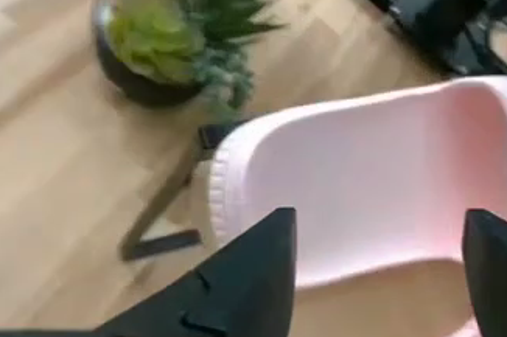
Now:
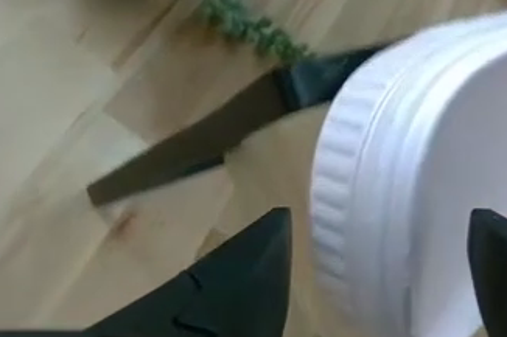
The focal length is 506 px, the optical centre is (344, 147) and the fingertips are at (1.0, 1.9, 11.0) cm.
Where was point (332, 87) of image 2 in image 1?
[216, 143]
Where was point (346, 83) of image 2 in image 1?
[222, 140]
